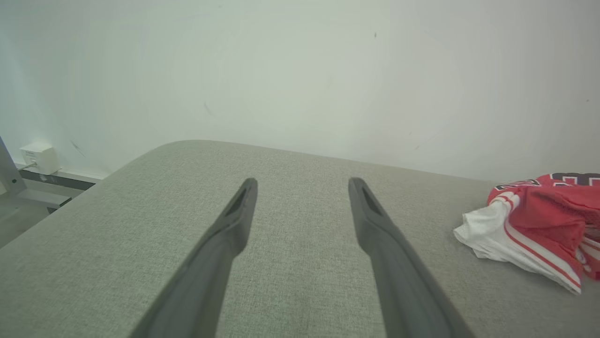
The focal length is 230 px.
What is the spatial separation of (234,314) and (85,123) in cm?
80.7

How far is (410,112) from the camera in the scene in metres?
0.568

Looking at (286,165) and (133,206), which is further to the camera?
(286,165)

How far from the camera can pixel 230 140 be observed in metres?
0.638

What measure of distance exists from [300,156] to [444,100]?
404 mm

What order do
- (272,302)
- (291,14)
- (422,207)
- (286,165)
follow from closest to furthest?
(272,302) < (422,207) < (286,165) < (291,14)

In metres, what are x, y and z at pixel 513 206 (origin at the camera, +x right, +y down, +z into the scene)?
(0.230, 0.030, 0.234)

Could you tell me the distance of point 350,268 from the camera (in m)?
0.222

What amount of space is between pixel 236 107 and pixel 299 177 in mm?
345

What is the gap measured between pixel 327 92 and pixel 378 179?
28.6 cm

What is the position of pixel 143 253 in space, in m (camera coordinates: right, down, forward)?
(-0.155, 0.074, 0.214)

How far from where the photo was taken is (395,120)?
1.901 ft

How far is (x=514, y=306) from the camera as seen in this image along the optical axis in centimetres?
20.5

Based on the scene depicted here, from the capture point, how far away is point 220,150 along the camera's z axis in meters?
0.427

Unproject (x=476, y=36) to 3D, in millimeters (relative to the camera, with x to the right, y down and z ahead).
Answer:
(395, -321, 484)

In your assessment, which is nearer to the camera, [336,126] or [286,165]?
[286,165]

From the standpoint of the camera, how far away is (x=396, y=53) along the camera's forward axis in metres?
0.513

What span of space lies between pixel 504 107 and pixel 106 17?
1.017 m

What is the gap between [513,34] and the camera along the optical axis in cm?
47.5

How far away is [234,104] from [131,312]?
522 mm

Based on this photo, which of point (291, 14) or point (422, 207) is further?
point (291, 14)

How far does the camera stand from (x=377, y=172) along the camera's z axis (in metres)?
0.413

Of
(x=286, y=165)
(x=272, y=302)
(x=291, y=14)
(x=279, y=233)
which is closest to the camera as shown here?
(x=272, y=302)
